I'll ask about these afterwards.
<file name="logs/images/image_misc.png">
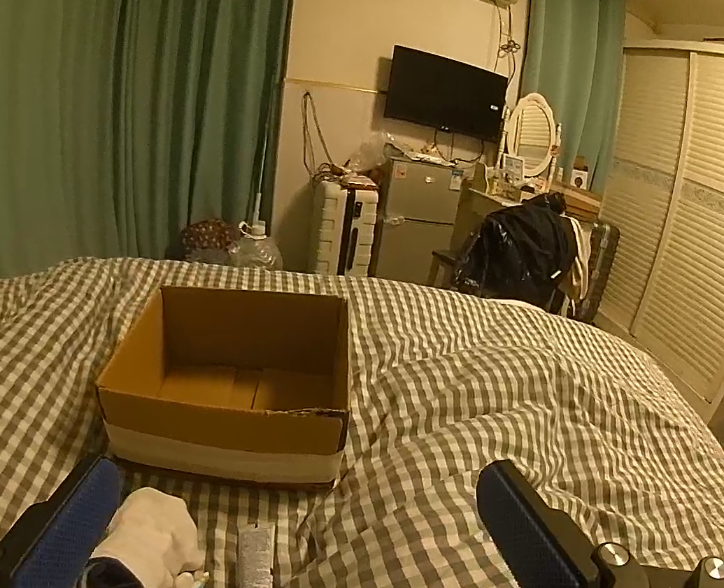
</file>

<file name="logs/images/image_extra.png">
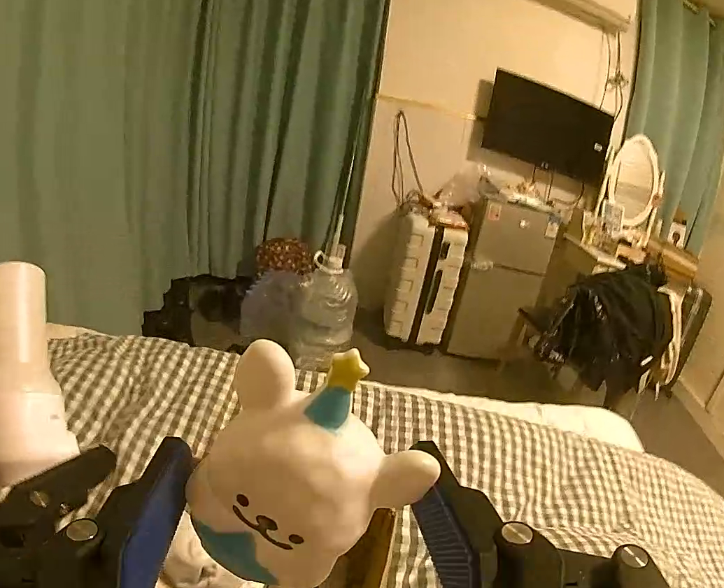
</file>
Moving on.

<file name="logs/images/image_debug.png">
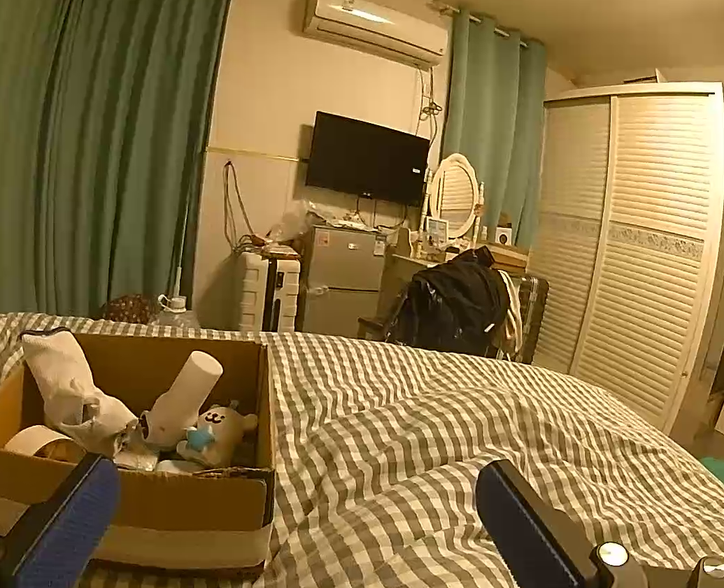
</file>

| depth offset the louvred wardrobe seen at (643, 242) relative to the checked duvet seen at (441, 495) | 183.9 centimeters |
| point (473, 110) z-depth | 269.6 centimeters |
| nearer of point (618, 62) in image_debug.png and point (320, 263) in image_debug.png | Point (320, 263) in image_debug.png |
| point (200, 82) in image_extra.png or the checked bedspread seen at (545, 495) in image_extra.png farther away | Point (200, 82) in image_extra.png |
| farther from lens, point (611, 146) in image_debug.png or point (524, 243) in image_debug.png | Point (524, 243) in image_debug.png |
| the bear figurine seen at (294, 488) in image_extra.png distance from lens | 9.0 centimeters |
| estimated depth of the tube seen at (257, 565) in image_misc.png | 27.9 centimeters |
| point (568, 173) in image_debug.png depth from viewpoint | 273.1 centimeters |
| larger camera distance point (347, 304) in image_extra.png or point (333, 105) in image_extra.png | Point (333, 105) in image_extra.png |
